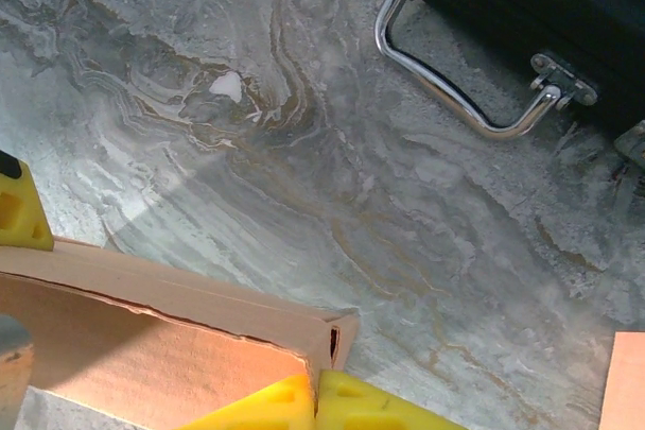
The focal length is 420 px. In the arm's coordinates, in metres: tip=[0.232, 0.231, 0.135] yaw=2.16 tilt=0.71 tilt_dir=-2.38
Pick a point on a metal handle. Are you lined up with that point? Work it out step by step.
Metal handle: pixel (456, 92)
Spot straight below the gripper: (348, 368)
Error right in the picture ≈ 0.063 m
Error up in the picture ≈ 0.139 m
Picture right, in the arm's axes = (cos(yaw), sin(yaw)) = (cos(2.16), sin(2.16)) = (-0.556, 0.831)
Picture up, in the arm's axes = (-sin(yaw), cos(yaw)) = (-0.831, -0.556)
Move = error right · picture right + error up · picture up = 0.063 · (-0.556, 0.831) + 0.139 · (-0.831, -0.556) = (-0.151, -0.025) m
Target = tip + move = (0.232, 0.231) + (-0.151, -0.025) = (0.081, 0.206) m
Length of the move = √((-0.151)² + (-0.025)²) = 0.153 m
Lined up (within 0.02 m)? 0.153 ≥ 0.02, so no
